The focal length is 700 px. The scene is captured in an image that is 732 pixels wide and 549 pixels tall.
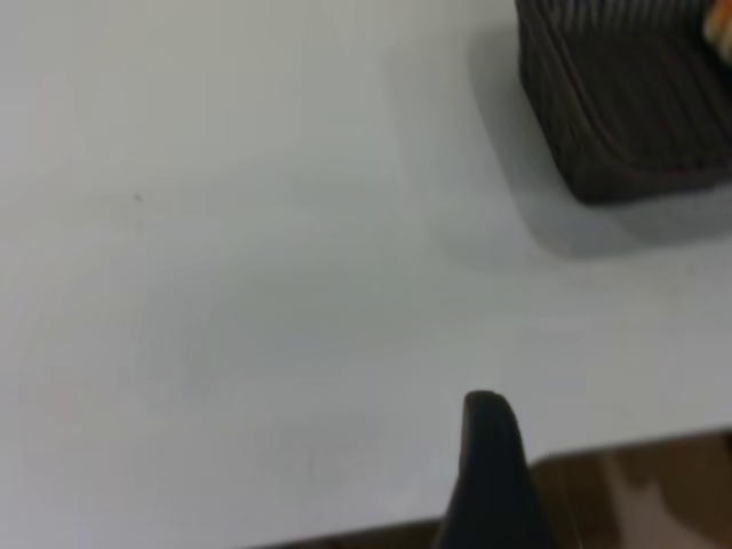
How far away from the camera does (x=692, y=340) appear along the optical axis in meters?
0.449

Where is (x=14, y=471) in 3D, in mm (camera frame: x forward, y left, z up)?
(398, 202, -106)

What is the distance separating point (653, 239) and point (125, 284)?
35.0cm

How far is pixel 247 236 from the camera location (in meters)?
0.466

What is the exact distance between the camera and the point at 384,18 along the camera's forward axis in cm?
54.9

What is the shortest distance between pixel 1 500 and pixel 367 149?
314mm

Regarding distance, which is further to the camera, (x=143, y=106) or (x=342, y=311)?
(x=143, y=106)

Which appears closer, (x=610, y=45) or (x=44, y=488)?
(x=44, y=488)

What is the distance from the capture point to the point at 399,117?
0.511 meters

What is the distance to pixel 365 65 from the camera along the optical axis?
1.737 ft

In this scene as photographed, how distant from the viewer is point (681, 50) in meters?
0.524

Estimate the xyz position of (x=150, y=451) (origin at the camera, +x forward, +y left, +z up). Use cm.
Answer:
(40.6, 12.8, -9.7)

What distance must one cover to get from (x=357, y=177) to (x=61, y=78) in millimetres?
227

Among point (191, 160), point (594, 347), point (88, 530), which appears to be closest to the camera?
point (88, 530)

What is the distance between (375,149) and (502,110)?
0.101 meters

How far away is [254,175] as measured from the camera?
48.6 centimetres

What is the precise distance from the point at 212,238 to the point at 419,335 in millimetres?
151

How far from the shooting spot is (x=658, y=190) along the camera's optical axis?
0.467 m

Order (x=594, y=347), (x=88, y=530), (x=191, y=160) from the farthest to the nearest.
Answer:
1. (x=191, y=160)
2. (x=594, y=347)
3. (x=88, y=530)

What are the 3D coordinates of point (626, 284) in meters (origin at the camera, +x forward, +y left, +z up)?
(0.463, -0.166, -0.001)

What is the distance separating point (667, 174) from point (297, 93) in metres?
0.264

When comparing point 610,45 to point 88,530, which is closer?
point 88,530

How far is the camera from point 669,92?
1.667ft
